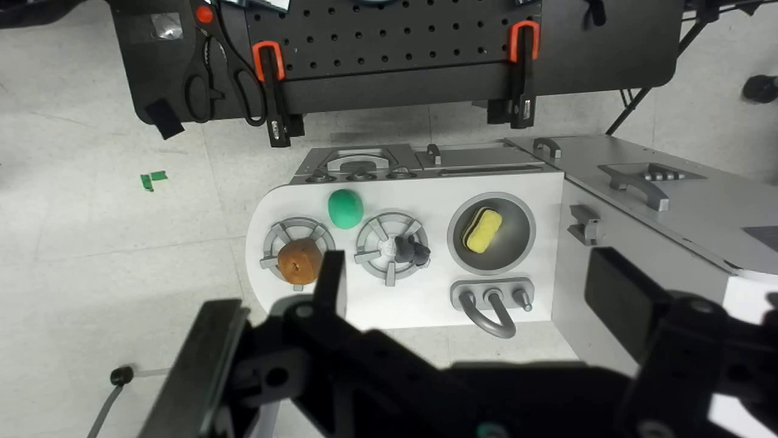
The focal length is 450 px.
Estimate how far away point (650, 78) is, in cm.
55.8
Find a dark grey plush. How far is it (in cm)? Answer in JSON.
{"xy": [413, 250], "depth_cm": 82.0}
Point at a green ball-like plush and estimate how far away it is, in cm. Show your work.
Location: (346, 208)
Opposite edges: (342, 189), (349, 229)
Apparent span = √((349 − 342)² + (229 − 189)²) = 41 px
True span ≈ 7.0 cm
Depth = focal length × true span / apparent span = 450 × 7.0 / 41 = 76.8 cm
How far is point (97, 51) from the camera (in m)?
1.134
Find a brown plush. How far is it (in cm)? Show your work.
Location: (300, 261)
Opposite edges: (299, 238), (299, 285)
Apparent span = 285 − 238 = 47 px
True span ≈ 8.3 cm
Depth = focal length × true span / apparent span = 450 × 8.3 / 47 = 79.5 cm
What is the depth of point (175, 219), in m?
1.293
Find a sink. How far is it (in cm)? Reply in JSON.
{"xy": [515, 235], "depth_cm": 84.0}
